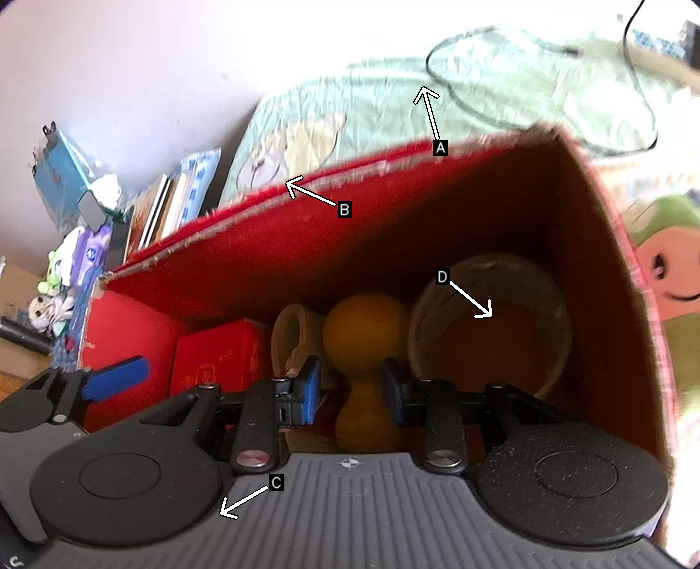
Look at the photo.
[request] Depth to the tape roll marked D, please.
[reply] Maybe 20.0 cm.
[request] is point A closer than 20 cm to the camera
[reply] Nope
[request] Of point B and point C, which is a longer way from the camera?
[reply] Probably point B.
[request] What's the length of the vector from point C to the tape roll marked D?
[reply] My estimate is 19.6 cm.
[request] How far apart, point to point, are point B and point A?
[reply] Just about 30.1 cm.
